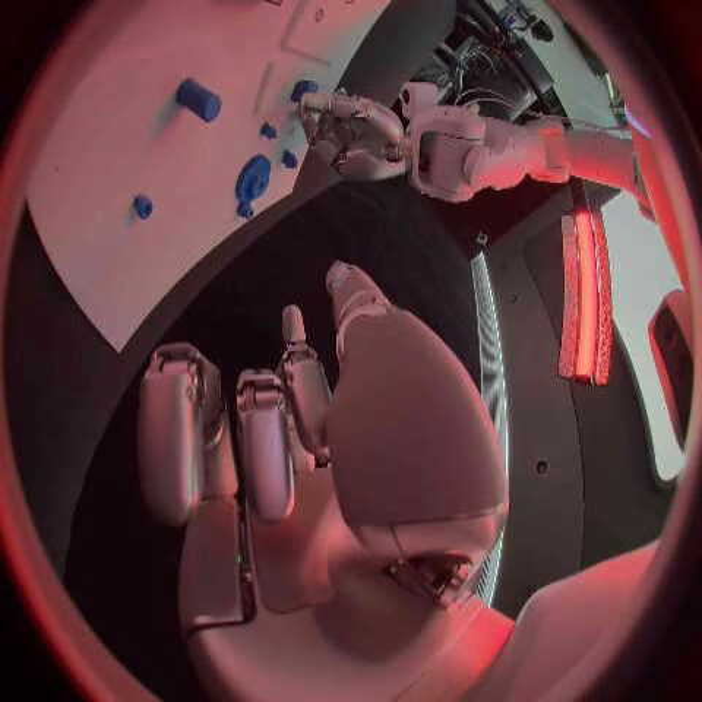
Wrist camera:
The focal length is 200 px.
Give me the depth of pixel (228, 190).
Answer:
I'd say 0.199 metres.
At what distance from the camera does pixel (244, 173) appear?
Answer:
That's 0.197 metres.
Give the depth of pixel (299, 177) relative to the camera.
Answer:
Its depth is about 0.363 metres.
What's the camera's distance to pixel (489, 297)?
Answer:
Depth: 1.802 metres.
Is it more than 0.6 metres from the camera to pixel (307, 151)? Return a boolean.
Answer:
false
